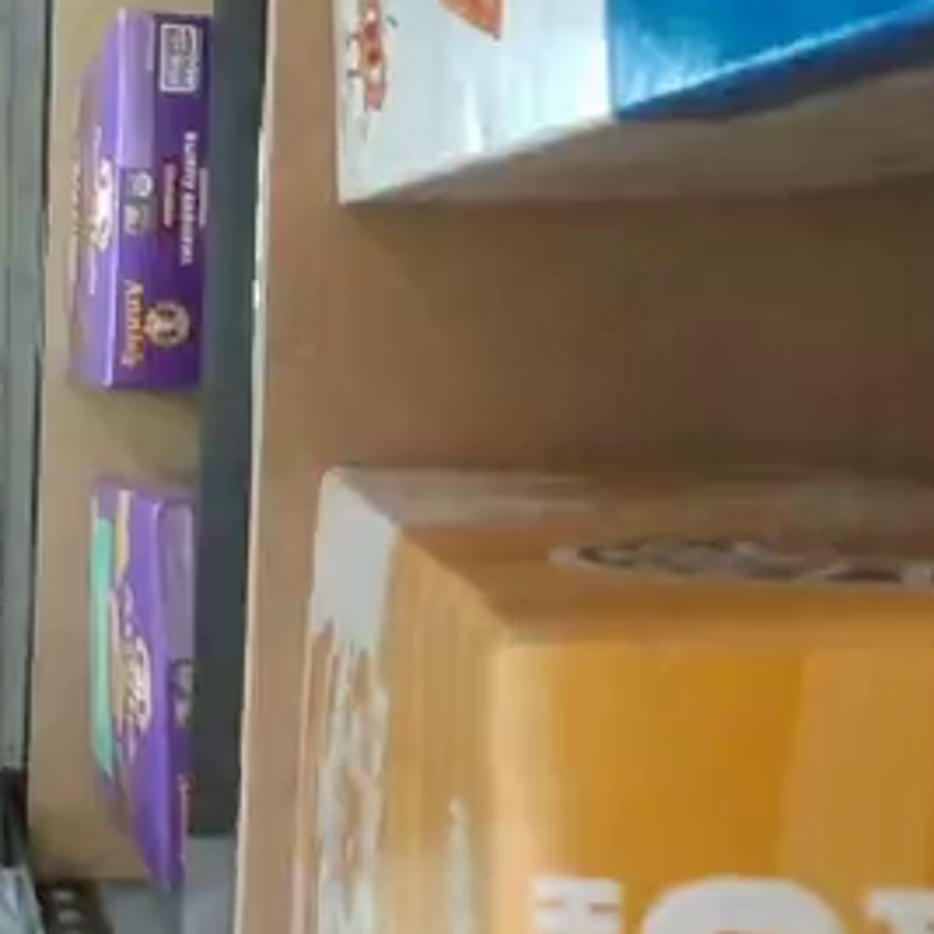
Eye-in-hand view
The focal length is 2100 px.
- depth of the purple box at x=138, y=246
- 76.8cm
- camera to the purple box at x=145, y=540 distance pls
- 79.0cm
